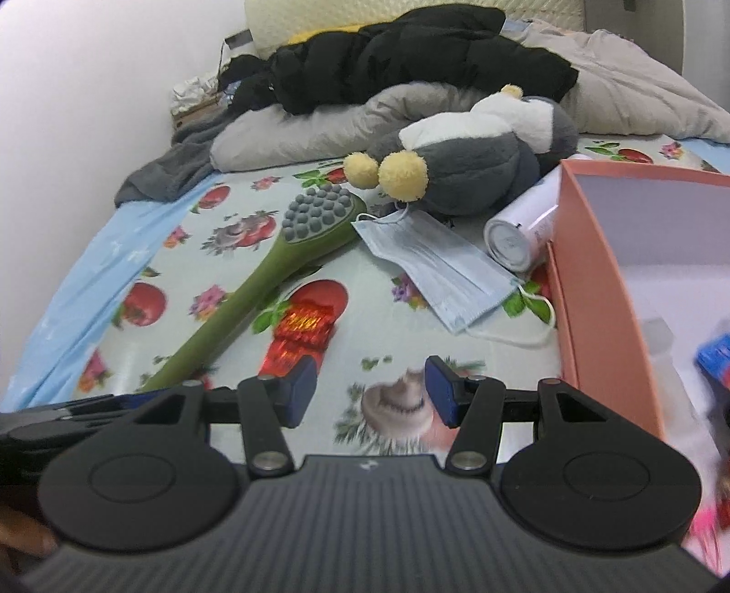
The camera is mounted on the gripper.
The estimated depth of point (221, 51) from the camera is 151cm.
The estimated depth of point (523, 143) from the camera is 35cm.
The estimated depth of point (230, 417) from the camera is 9cm.
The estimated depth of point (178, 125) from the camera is 150cm.
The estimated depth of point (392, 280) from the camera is 34cm.
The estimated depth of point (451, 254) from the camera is 35cm.
